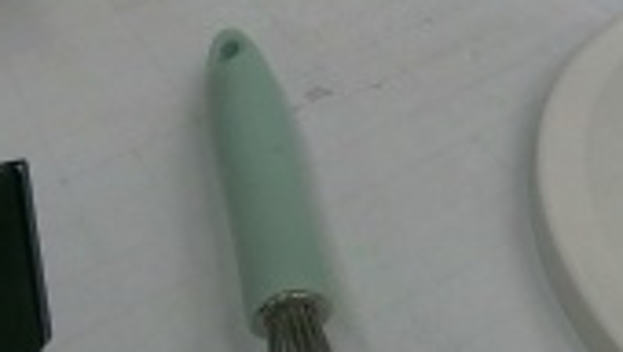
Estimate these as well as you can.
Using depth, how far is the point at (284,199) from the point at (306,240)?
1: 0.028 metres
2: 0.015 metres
2
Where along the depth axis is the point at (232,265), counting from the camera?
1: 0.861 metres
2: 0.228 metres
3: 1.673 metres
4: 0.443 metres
2
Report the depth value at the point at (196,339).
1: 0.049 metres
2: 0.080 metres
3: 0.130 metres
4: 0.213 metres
4
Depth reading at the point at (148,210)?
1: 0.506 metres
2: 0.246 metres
2
